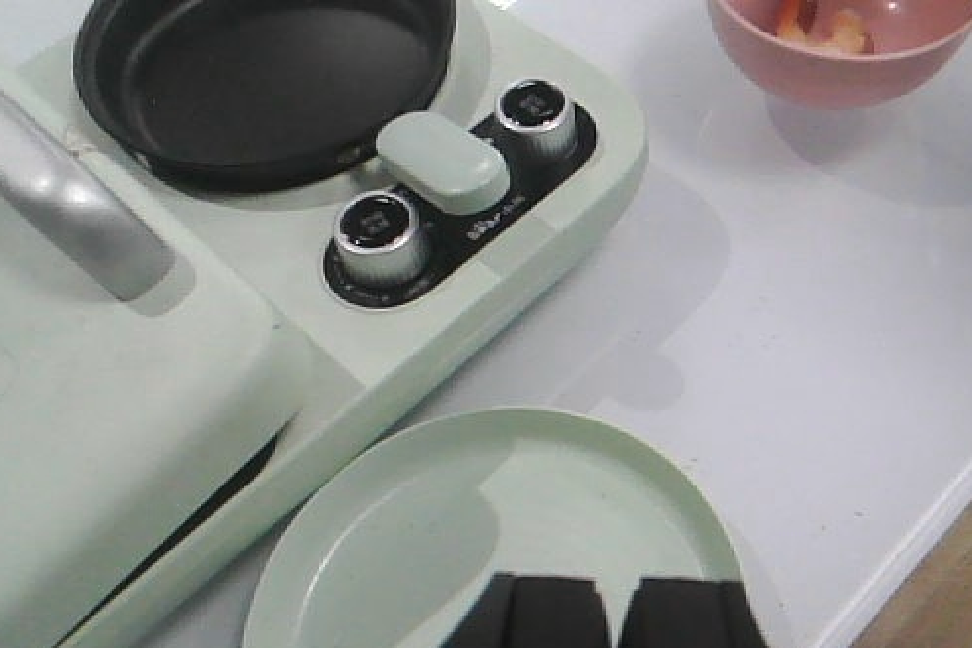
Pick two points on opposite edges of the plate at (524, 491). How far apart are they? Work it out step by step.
Physical span ≈ 17.1 cm
Edge pixels: (243, 645), (671, 464)
Span in the image = √((671 − 243)² + (645 − 464)²) = 465 px
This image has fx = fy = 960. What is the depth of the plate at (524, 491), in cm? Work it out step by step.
Distance = focal length × physical span ÷ span in the image = 960 × 17.1 ÷ 465 = 35.3 cm
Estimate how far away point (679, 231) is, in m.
0.463
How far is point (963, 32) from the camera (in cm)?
42.5
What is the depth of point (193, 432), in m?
0.300
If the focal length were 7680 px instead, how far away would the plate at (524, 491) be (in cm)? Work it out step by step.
Distance = focal length × physical span ÷ span in the image = 7680 × 17.1 ÷ 465 = 282.4 cm
